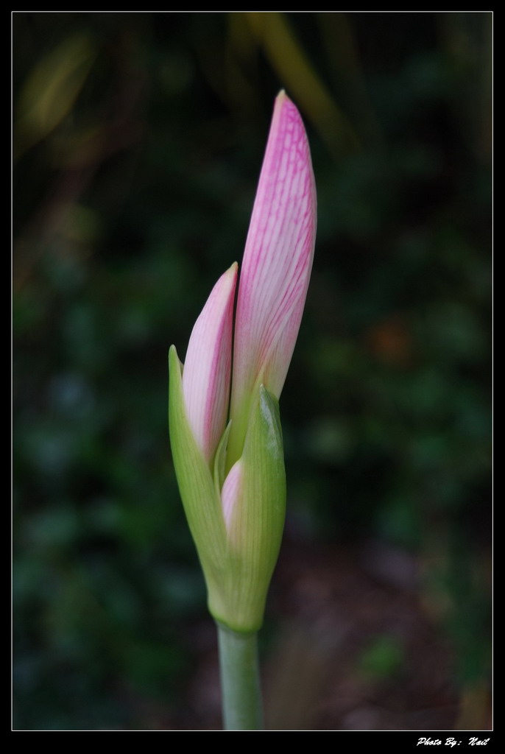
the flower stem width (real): 1.1 centimeters
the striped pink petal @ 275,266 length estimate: 9.3 centimeters
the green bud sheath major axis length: 7.9 centimeters
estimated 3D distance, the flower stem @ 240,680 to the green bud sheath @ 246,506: 5.0 centimeters
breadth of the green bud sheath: 2.7 centimeters
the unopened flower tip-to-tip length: 14.0 centimeters
